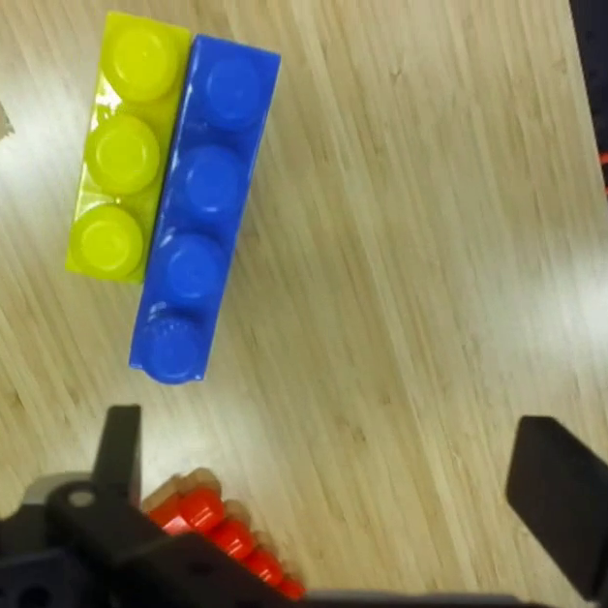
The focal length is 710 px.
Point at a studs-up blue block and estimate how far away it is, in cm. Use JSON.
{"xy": [231, 71], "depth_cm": 23.6}
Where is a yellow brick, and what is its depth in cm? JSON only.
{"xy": [146, 46], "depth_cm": 24.0}
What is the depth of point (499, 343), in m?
0.474
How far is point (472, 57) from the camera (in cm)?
42.1
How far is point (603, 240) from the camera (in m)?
0.457
